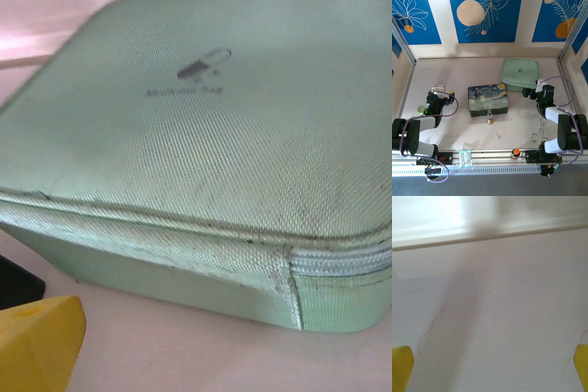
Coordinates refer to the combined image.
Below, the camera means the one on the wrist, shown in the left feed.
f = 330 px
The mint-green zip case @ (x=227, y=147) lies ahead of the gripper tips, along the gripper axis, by 7.5 cm.
